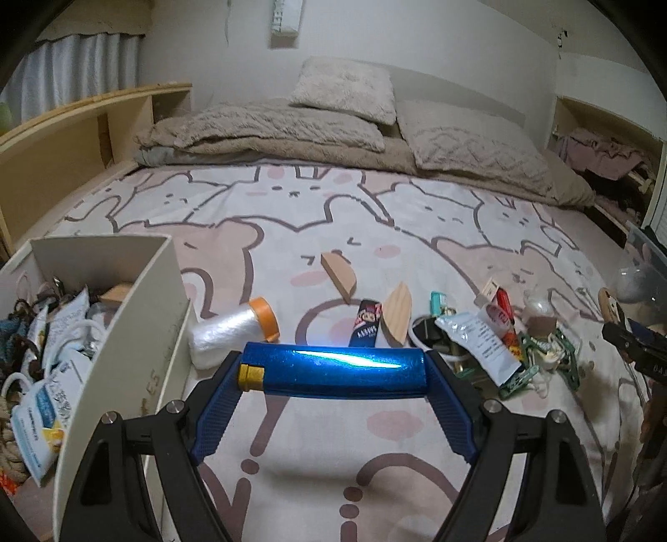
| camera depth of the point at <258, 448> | 16.4 cm |
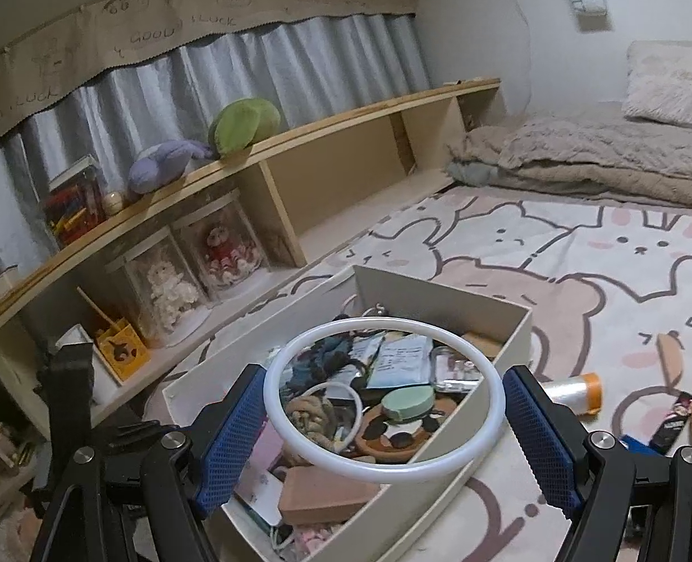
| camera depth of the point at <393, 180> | 121.1 cm |
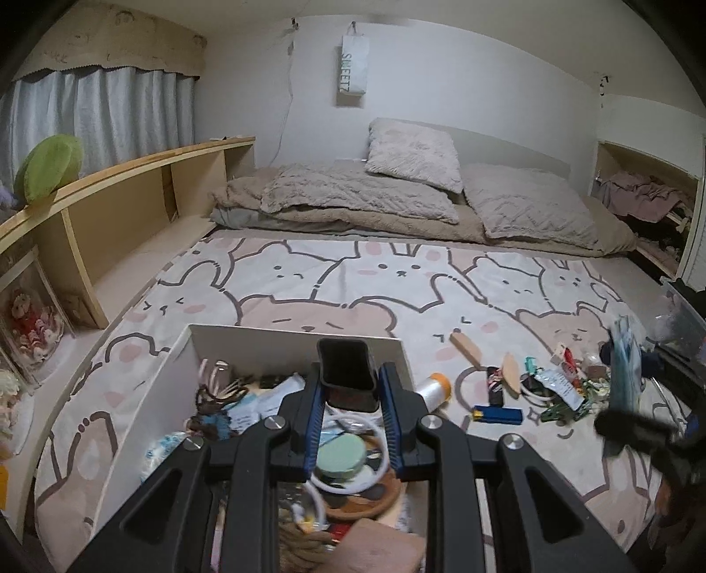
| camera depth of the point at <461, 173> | 102.6 cm |
